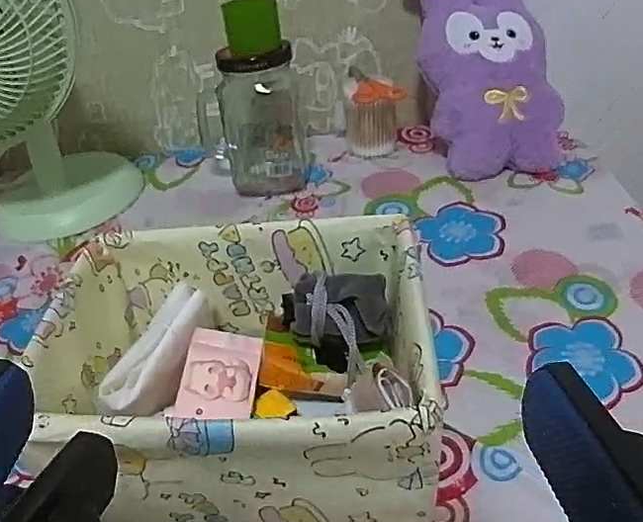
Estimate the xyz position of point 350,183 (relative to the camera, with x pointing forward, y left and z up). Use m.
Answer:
(0.592, -0.029, 0.075)

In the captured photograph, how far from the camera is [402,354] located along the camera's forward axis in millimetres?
293

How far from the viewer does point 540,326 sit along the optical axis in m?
0.398

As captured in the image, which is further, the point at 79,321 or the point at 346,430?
the point at 79,321

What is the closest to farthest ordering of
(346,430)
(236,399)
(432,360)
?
(346,430) → (432,360) → (236,399)

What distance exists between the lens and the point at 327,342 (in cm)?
33.3

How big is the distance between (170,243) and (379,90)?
12.05 inches

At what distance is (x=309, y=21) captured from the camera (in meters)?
0.631

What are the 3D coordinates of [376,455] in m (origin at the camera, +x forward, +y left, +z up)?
(0.240, -0.023, -0.079)

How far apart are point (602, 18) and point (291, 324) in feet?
1.832

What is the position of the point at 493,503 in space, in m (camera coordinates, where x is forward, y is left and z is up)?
(0.293, -0.090, -0.128)

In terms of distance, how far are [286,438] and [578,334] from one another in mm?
242

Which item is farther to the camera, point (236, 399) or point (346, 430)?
point (236, 399)

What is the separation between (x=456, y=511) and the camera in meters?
0.293

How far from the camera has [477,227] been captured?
50.4 cm

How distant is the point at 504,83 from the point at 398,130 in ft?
0.531

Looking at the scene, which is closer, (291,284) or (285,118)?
(291,284)

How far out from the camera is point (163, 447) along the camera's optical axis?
23.7cm

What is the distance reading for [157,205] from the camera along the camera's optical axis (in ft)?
1.952

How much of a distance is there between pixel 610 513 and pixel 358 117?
563 millimetres

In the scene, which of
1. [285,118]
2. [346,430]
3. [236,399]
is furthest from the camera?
[285,118]

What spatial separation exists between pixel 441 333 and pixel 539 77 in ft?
0.994

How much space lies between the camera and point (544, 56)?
56.6 centimetres
